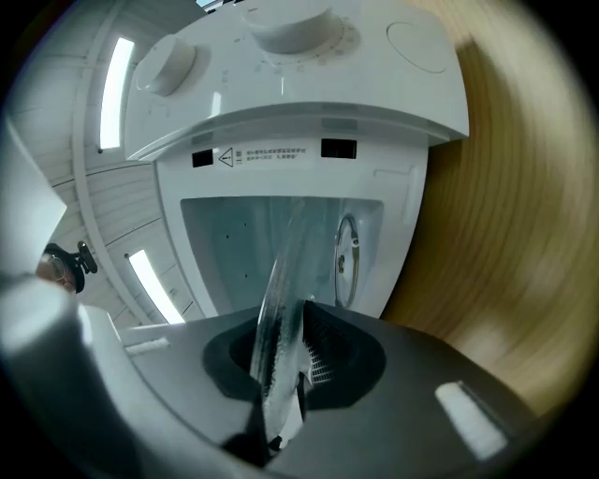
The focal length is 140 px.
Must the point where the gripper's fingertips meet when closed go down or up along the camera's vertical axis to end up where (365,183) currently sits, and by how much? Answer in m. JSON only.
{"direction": "up", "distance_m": 0.087}

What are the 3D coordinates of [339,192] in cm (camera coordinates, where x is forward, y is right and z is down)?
(8.6, 2.4, -2.9)

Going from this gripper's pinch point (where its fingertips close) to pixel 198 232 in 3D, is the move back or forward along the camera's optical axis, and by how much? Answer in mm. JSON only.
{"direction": "forward", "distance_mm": 29}

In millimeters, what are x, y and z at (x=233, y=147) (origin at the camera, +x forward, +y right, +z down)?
(83, -47, -63)

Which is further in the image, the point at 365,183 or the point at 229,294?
the point at 229,294

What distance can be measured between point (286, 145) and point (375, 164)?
57 millimetres

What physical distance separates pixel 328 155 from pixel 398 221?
6.5 cm

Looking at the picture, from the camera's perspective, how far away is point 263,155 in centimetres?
8.4

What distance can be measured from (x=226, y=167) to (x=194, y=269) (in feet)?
0.395

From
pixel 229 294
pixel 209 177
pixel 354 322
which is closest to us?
pixel 354 322

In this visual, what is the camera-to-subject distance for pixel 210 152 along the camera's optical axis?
0.086 m

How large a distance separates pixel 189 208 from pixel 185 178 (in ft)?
0.112

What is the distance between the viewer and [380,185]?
80 mm

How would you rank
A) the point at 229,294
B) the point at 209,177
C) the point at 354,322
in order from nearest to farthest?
the point at 354,322 < the point at 209,177 < the point at 229,294

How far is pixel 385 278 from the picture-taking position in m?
0.107

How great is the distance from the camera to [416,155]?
68 mm

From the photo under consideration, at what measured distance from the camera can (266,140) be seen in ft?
0.263

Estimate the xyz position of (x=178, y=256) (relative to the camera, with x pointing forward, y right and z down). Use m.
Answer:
(0.132, -0.141, 0.022)

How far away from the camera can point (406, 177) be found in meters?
0.075

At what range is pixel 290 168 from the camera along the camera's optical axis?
0.279 ft

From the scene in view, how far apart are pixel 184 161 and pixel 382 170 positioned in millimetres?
149

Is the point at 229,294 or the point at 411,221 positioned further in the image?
the point at 229,294

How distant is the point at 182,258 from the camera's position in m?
0.132

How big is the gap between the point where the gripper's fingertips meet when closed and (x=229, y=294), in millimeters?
151

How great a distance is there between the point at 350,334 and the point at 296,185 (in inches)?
3.61

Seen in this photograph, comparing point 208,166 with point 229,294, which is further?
point 229,294

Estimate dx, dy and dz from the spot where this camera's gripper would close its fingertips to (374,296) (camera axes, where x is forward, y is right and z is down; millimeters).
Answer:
(10, 76, 1)
